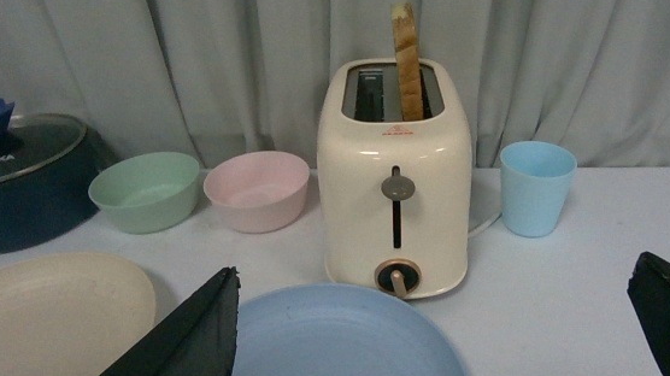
Query: What's the approach distance from the fingertips to the blue plate at pixel x=346, y=366?
A) 334 mm
B) 82 mm
C) 166 mm
D) 672 mm
Result: C
Query: how far left right up down to get on the blue plate at pixel x=346, y=366
A) right by 32 mm / up by 253 mm
B) left by 32 mm / down by 253 mm
C) right by 32 mm / down by 253 mm
D) left by 32 mm / up by 253 mm
Result: B
